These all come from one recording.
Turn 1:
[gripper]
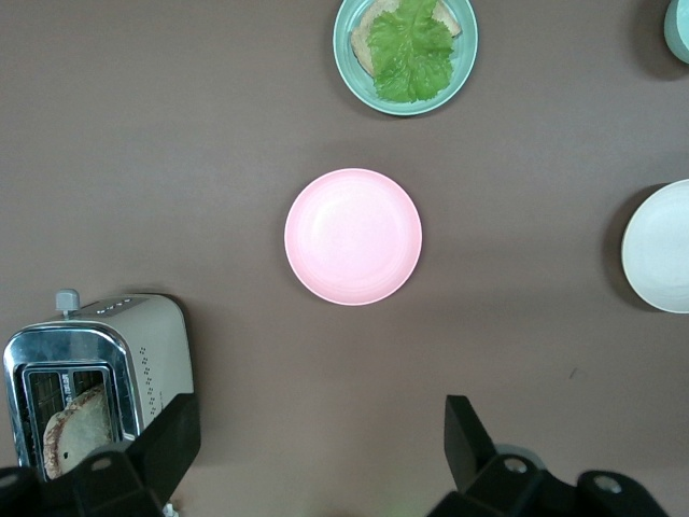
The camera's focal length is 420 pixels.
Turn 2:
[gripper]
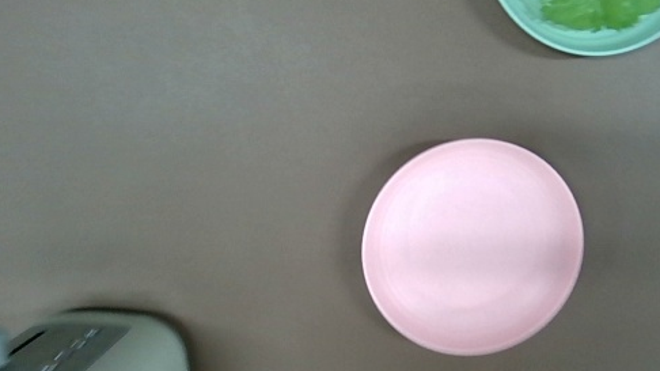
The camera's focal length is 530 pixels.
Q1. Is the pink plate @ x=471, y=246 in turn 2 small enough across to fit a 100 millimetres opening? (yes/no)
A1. No

